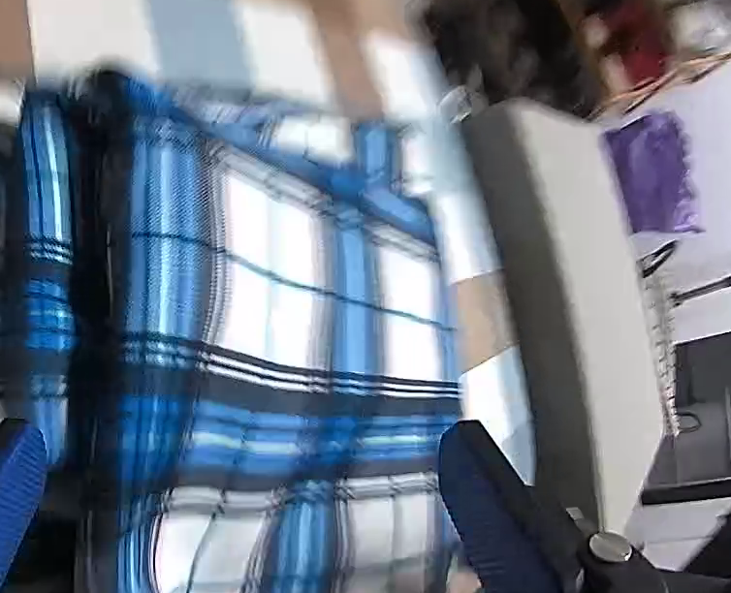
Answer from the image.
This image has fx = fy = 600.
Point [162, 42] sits 25.3 cm from the camera.
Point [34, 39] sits 19.9 cm from the camera.
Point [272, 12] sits 32.4 cm from the camera.
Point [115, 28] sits 23.3 cm from the camera.
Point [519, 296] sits 51.6 cm from the camera.
